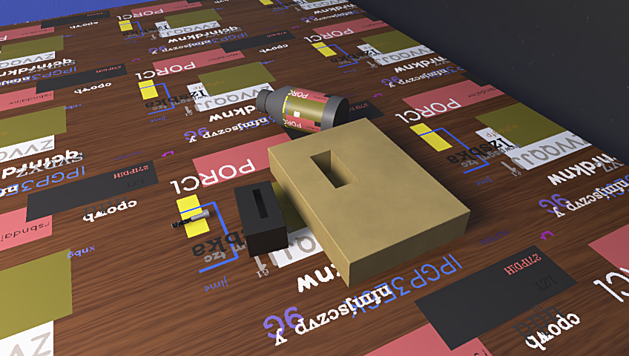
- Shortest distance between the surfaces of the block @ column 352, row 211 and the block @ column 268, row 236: 17 millimetres
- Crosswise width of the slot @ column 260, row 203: 7 millimetres
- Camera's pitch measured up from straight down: 49 deg
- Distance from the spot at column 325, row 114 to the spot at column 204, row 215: 179 millimetres
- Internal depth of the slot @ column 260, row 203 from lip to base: 9 millimetres
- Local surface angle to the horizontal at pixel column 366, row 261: 90 deg
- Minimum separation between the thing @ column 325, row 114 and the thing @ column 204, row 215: 154 millimetres
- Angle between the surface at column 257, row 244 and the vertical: 0 deg
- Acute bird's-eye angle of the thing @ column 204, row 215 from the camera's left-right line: 27 deg
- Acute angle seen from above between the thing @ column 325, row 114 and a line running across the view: 26 deg
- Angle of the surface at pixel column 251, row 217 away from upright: 90 deg
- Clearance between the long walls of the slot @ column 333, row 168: 25 millimetres
